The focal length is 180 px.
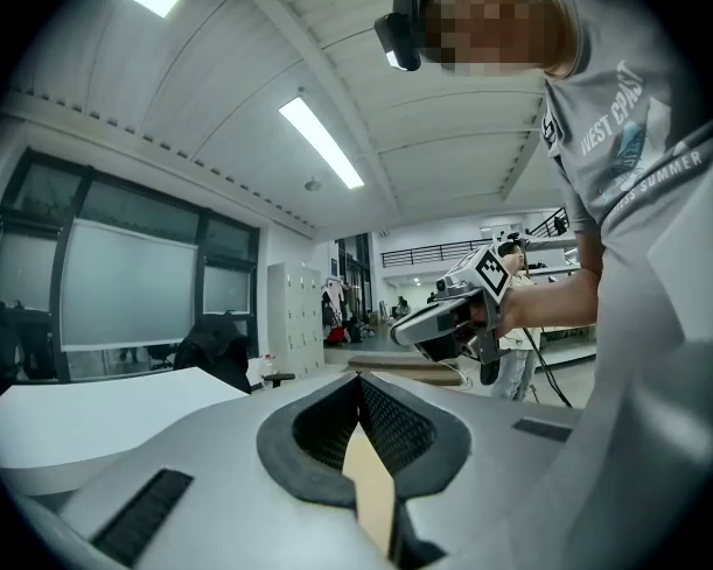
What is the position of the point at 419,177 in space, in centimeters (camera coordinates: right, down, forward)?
(92.7, -158.9, 230.0)

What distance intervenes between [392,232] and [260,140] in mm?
4074

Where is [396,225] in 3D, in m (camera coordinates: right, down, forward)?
(0.761, -1.146, 3.256)

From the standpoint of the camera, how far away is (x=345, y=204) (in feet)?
9.78

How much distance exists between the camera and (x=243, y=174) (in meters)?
1.90

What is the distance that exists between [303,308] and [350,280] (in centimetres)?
216.2

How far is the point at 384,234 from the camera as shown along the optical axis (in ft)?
16.76

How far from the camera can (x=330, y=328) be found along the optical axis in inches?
151.57

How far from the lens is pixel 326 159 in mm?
1493

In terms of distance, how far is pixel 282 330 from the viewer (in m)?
2.38

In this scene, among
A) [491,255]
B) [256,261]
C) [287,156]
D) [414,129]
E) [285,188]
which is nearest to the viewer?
[491,255]

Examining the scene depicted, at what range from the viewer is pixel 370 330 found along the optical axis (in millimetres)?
4887

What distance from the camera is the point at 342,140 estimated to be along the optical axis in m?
1.63

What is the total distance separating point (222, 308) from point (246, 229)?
142.9cm

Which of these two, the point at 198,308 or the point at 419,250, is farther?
the point at 419,250

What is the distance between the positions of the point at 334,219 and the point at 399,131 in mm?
2197

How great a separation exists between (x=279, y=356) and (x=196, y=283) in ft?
5.01

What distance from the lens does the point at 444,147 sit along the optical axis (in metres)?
1.69

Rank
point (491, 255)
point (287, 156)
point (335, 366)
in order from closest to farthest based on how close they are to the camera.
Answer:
point (491, 255)
point (287, 156)
point (335, 366)

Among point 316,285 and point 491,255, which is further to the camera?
point 316,285

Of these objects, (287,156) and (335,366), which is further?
(335,366)

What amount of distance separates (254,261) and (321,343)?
6.146 ft

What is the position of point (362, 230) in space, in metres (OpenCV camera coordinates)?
(0.116, -1.098, 3.438)
